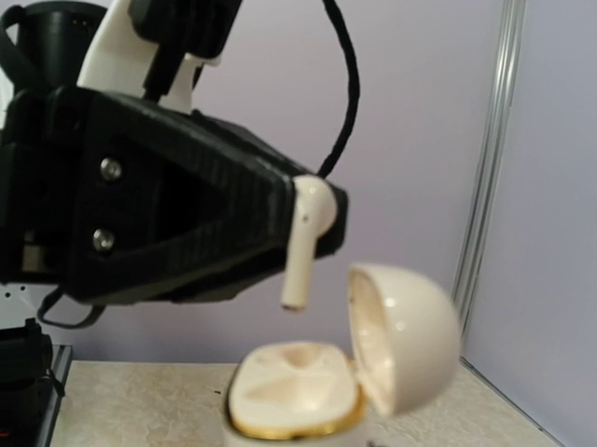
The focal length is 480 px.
Could you check which is nearer to the camera, pixel (x=471, y=304) or pixel (x=369, y=124)? Answer: pixel (x=369, y=124)
Is pixel (x=314, y=237) at less than 200 millimeters from the camera? Answer: yes
Is pixel (x=375, y=207) less than 1000 millimeters out from the lens? Answer: yes
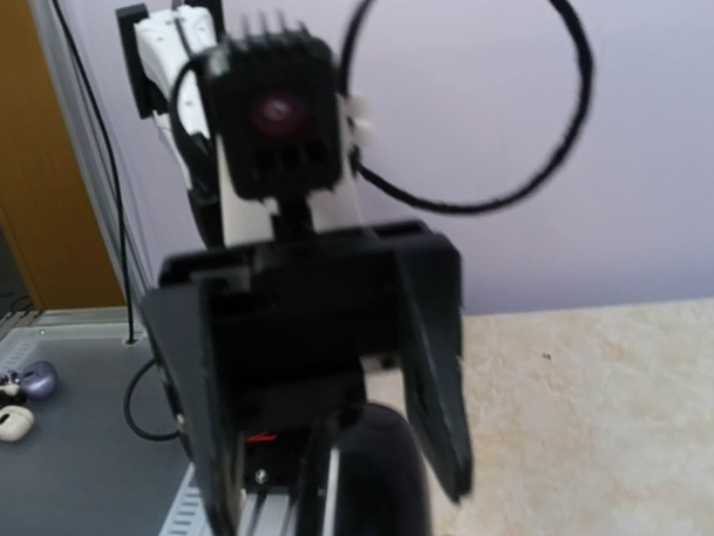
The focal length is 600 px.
Could you check which is nearer to the camera, pixel (x=208, y=326) or pixel (x=692, y=420)? Answer: pixel (x=208, y=326)
Is pixel (x=577, y=341) at less than 300 millimeters from the camera? Answer: no
Is pixel (x=481, y=54) less than 1000 millimeters out from the lens? Answer: yes
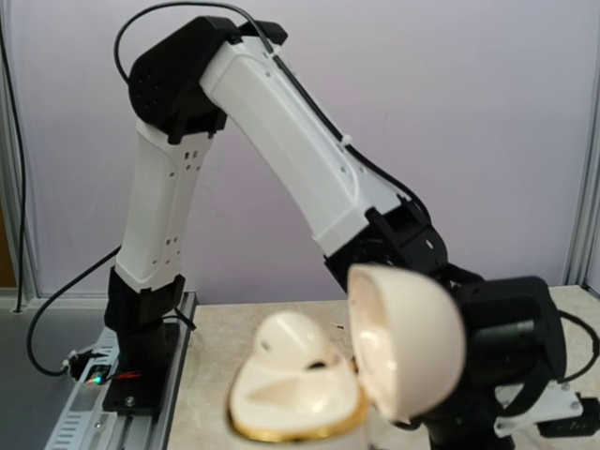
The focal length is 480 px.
Is pixel (x=117, y=185) at less than 1000 millimeters from the camera? Answer: yes
Is pixel (x=243, y=224) less than 1100 millimeters out from the lens? Answer: yes
